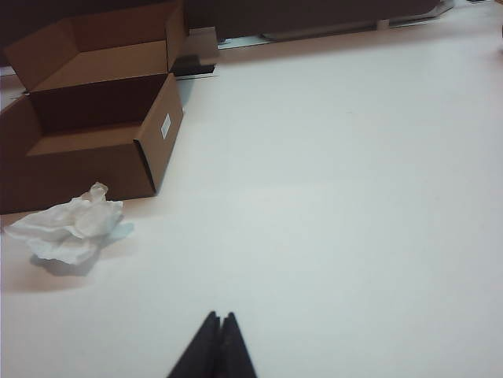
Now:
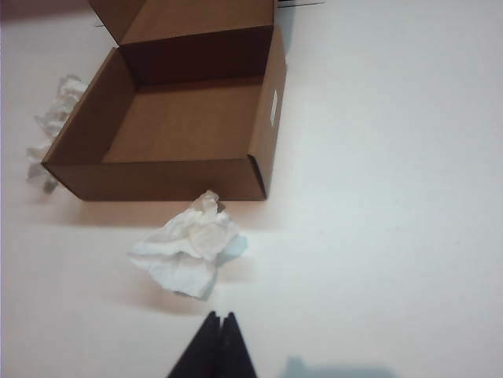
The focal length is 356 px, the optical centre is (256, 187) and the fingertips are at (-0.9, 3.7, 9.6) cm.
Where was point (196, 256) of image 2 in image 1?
[78, 236]
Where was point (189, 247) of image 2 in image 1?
[73, 229]
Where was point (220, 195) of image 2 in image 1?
[109, 187]
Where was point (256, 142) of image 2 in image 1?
[143, 132]
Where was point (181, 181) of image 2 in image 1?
[72, 178]
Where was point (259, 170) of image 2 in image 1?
[146, 158]
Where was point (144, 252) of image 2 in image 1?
[23, 228]
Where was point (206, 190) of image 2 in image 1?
[95, 183]
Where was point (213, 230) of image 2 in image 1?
[97, 210]
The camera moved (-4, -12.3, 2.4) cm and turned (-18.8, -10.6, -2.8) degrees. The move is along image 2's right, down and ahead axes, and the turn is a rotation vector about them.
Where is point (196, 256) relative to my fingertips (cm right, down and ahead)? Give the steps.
In image 1: (78, 236)
Lens distortion: small
Without the rotation = (78, 236) rotated by (18.8, 10.6, 2.8) degrees = (154, 112)
Shift in y = 112 - 256 = -144 px
Pixels from centre = 112 - 187 = -75 px
Depth = (focal length × move down - pixels from centre × move ahead) / shift = (356 × (-12.3) - (-75) × 2.4) / (-144) = (-4378.8 - (-180)) / (-144) = -4198.8 / (-144) = 29.2 cm
Right of the camera = (x - centre x) × depth / focal length = (196 - 256) × 29.2 / 356 = -4.9 cm
Down from the camera = (y - centre y) × depth / focal length = (256 - 187) × 29.2 / 356 = 5.7 cm
Offset = (right, down, depth) - fingertips = (-4.9, 5.7, 29.2) - (-0.9, 3.7, 9.6) = (-4.0, 2.0, 19.6) cm
Would the fingertips close on that exact spot? no
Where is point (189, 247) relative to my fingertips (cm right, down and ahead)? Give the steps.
In image 1: (73, 229)
Lens distortion: small
Without the rotation = (73, 229) rotated by (18.8, 10.6, 2.8) degrees = (149, 105)
Shift in y = 105 - 247 = -142 px
Pixels from centre = 105 - 187 = -82 px
Depth = (focal length × move down - pixels from centre × move ahead) / shift = (356 × (-12.3) - (-82) × 2.4) / (-142) = (-4378.8 - (-196.8)) / (-142) = -4182 / (-142) = 29.5 cm
Right of the camera = (x - centre x) × depth / focal length = (189 - 256) × 29.5 / 356 = -5.6 cm
Down from the camera = (y - centre y) × depth / focal length = (247 - 187) × 29.5 / 356 = 5.0 cm
Offset = (right, down, depth) - fingertips = (-5.6, 5.0, 29.5) - (-0.9, 3.7, 9.6) = (-4.7, 1.3, 19.9) cm
Would the fingertips close on that exact spot? no
